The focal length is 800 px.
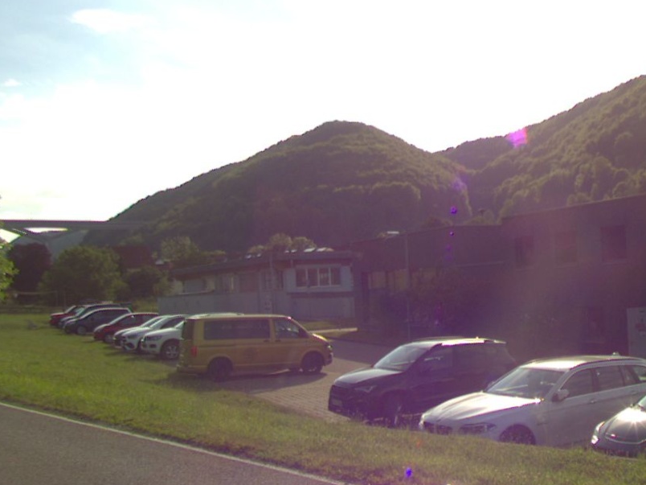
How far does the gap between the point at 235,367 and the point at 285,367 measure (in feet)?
5.34

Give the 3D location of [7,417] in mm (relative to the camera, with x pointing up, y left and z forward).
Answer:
(-2110, 3828, 10451)

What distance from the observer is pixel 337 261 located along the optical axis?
64512 millimetres

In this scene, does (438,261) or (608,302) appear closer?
(608,302)

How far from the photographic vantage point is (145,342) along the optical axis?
109 feet

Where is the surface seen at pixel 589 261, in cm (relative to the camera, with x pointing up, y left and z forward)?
(-66, -960, 2788)

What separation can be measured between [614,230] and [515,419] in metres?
18.0

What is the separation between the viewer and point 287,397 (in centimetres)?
2153

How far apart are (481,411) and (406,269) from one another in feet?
93.5

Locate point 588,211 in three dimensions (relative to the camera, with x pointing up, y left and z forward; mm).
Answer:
(1112, -9559, 27854)

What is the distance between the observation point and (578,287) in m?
28.2

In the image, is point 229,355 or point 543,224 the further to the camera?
point 543,224

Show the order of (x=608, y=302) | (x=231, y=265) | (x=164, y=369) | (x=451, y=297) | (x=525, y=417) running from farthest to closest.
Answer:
(x=231, y=265), (x=451, y=297), (x=164, y=369), (x=608, y=302), (x=525, y=417)

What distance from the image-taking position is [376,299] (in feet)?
128

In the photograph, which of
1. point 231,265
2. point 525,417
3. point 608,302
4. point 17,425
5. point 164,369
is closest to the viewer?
point 17,425

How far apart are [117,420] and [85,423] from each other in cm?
45

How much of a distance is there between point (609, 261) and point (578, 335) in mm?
3026

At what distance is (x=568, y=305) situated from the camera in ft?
95.6

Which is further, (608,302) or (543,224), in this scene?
(543,224)

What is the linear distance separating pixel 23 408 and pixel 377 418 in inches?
269

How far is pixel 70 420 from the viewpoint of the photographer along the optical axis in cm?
1039

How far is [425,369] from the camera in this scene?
633 inches

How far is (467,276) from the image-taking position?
35.0 meters
